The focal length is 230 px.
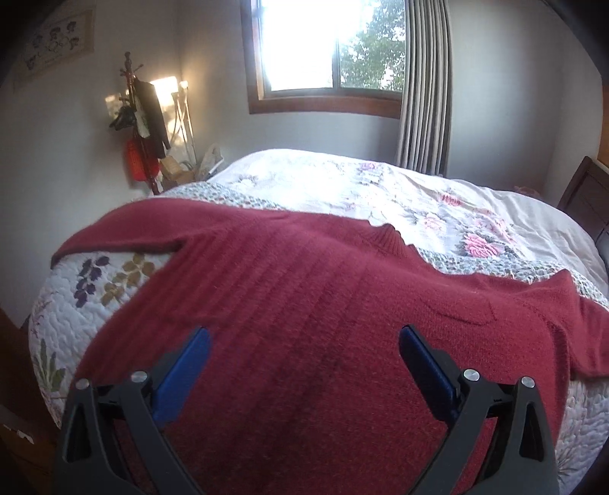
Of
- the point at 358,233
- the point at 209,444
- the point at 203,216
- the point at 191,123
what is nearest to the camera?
the point at 209,444

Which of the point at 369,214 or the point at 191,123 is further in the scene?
the point at 191,123

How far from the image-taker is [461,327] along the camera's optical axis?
0.155 metres

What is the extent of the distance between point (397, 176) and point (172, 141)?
246.2 centimetres

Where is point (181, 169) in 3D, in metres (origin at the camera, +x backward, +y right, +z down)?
(-2.238, -1.389, -1.015)

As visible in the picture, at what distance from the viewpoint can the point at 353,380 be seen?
0.431 feet

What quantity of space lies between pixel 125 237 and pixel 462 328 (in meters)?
0.428

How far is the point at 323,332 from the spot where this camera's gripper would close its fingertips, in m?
0.039

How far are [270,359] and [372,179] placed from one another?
92.0 cm

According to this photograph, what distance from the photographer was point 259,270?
233mm

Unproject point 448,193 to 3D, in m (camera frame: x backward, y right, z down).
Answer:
(-0.793, 0.583, -0.266)

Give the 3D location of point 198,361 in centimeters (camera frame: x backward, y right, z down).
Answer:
(-9.3, -4.9, 4.7)

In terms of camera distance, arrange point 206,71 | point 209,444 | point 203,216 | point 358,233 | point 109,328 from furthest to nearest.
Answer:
point 206,71 → point 358,233 → point 203,216 → point 109,328 → point 209,444

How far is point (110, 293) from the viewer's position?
0.724 feet

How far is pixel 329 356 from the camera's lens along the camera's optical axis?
14.6 centimetres

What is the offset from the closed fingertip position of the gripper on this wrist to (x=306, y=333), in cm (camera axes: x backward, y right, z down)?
(-3.3, 0.2, 1.9)

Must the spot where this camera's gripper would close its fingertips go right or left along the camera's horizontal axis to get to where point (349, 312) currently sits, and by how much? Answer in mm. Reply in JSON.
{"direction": "right", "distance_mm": 35}

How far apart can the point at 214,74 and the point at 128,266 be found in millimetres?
2489

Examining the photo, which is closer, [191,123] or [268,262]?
[268,262]

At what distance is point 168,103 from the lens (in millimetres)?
1851

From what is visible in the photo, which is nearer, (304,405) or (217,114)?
(304,405)

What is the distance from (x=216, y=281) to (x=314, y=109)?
6.234 ft

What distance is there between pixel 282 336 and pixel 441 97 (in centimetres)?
166.8

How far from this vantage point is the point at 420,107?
116.3 centimetres

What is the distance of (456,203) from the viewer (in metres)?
0.746

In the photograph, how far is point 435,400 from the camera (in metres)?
0.065

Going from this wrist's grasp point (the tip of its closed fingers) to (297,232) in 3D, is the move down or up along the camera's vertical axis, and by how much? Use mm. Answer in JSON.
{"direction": "up", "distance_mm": 70}
